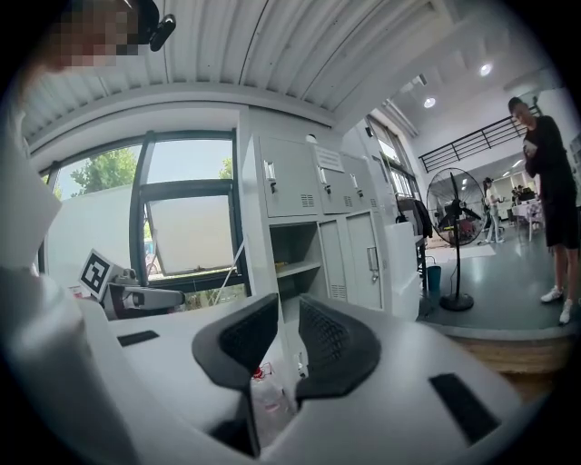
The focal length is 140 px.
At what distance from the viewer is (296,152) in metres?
0.67

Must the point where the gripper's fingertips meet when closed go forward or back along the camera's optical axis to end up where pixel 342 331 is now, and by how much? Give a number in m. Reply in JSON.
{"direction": "back", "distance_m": 0.047}

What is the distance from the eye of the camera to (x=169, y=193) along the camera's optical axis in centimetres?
97.8

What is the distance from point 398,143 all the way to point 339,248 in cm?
638.5

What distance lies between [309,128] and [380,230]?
55.19 inches

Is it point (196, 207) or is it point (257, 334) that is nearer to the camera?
point (257, 334)

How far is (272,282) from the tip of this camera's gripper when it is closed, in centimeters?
44.1

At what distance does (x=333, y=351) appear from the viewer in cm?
6.2

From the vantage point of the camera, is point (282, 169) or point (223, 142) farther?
point (223, 142)

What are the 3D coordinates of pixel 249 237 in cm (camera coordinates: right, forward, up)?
(-25.5, 84.3, -5.5)

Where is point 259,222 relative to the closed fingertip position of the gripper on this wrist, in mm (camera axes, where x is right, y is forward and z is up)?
(-122, 462, 81)

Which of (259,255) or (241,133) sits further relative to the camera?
(241,133)

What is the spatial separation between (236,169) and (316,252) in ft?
3.55

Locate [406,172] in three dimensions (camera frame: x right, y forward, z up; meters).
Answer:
(3.803, 3.487, 1.849)

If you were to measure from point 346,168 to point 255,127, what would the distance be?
3.175ft

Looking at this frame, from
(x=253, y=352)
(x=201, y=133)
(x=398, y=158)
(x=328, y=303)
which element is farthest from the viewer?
(x=398, y=158)

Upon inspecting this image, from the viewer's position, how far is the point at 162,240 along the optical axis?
1004 mm

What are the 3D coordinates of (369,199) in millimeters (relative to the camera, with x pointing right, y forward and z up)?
(576, 891, 211)

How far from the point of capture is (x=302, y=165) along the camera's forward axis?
67.3 centimetres

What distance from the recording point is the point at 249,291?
43.06 inches

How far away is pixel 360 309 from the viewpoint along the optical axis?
0.08m

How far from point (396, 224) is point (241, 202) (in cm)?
124.3

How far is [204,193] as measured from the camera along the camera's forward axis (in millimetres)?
1141

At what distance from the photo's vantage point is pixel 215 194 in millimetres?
1190

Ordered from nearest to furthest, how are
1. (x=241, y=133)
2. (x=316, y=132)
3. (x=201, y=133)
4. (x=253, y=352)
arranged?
(x=253, y=352) → (x=241, y=133) → (x=201, y=133) → (x=316, y=132)

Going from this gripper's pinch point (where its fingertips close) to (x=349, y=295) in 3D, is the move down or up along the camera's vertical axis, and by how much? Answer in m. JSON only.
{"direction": "down", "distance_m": 0.246}

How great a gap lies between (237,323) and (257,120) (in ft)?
5.29
